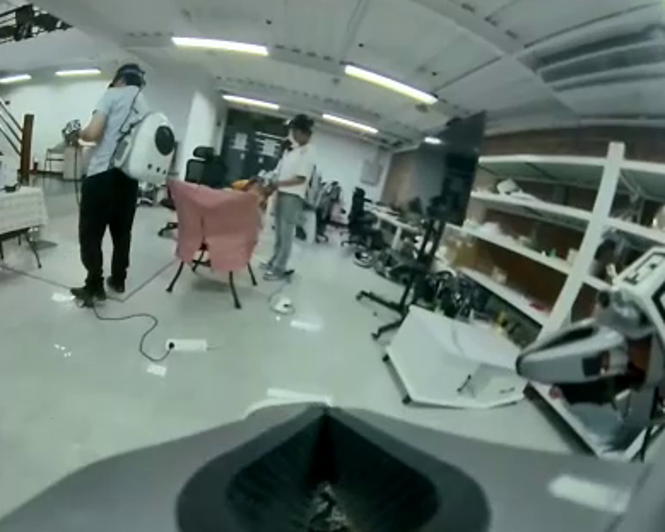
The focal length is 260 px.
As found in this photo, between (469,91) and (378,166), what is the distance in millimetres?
2488

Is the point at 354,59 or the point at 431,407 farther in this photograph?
the point at 354,59

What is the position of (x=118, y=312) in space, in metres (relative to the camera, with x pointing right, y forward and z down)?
(-1.409, 1.380, 0.285)

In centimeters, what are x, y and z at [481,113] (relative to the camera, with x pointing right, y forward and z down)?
(93.0, 139.2, -96.2)

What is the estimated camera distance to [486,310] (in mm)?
2942

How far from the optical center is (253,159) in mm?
5427

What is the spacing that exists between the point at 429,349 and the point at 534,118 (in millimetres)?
3655

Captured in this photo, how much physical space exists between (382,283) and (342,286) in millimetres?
807

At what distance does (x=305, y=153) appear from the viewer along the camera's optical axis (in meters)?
2.41

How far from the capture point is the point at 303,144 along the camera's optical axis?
2.43 m

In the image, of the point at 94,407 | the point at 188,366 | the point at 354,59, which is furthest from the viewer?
the point at 354,59

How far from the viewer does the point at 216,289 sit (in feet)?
6.79

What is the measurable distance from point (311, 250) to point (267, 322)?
98.25 inches

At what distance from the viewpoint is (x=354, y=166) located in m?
5.40

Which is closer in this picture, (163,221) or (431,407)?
(431,407)

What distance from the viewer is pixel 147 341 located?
4.067 feet

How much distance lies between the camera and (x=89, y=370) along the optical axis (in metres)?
0.90

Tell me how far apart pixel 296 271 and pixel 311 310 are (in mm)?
951

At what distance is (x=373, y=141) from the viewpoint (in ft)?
17.37

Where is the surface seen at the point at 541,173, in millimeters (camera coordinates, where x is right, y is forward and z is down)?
(2317, 2395, -1060)

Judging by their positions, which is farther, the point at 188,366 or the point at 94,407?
the point at 188,366

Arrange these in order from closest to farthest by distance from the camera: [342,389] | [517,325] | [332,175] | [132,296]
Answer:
[342,389], [132,296], [517,325], [332,175]

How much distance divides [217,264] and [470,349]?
1748 millimetres
